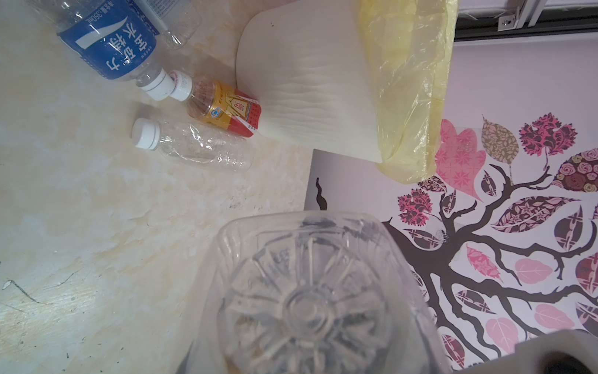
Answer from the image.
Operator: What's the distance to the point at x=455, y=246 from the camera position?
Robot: Approximately 55.9 centimeters.
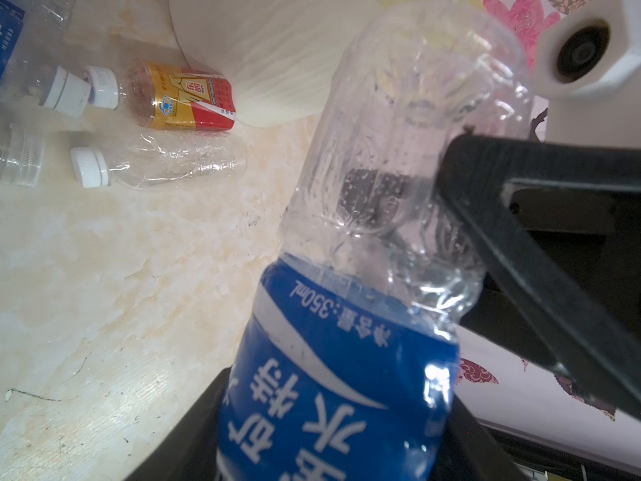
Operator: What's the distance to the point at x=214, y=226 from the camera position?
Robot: Approximately 34.7 centimeters.
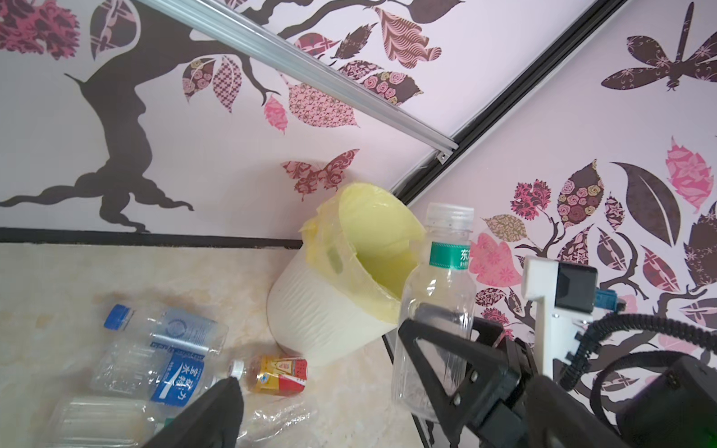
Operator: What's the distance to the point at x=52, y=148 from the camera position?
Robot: Approximately 45.0 centimeters.
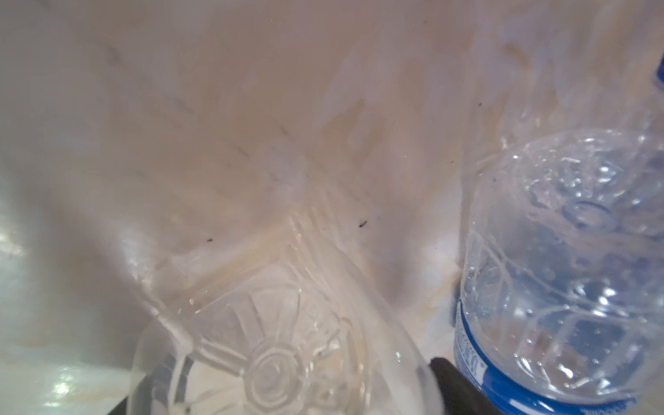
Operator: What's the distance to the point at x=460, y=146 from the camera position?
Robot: Approximately 10.8 centimeters.
